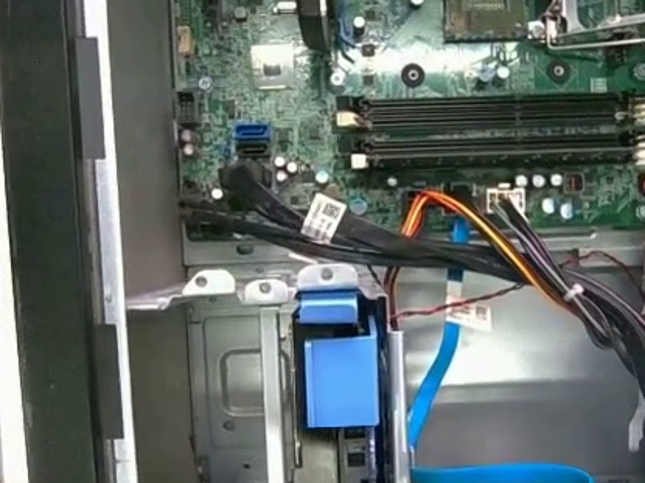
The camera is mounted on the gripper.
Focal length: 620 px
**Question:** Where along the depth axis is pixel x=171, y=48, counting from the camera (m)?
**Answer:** around 0.321 m

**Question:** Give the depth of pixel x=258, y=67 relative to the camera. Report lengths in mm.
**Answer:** around 321 mm

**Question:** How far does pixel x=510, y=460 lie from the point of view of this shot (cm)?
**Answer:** around 33.3 cm

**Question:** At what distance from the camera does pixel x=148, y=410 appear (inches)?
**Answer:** around 9.8 in

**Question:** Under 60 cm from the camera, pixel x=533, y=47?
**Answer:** yes

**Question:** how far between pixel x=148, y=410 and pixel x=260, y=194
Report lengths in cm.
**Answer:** around 9.9 cm

